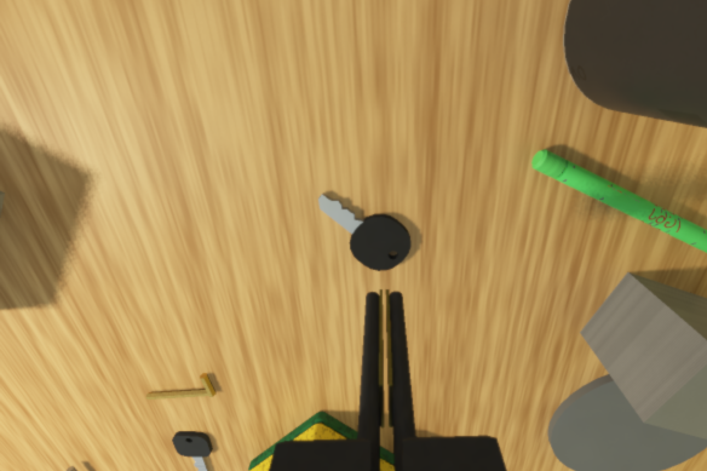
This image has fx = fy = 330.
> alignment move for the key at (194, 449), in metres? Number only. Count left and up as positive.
[0.113, -0.149]
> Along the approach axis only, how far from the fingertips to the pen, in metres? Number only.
0.042
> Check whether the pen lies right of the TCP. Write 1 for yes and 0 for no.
1
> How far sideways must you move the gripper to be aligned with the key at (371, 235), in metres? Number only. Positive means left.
0.005
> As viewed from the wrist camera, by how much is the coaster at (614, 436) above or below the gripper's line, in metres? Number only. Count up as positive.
-0.128
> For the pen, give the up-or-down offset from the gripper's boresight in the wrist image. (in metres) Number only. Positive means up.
0.010
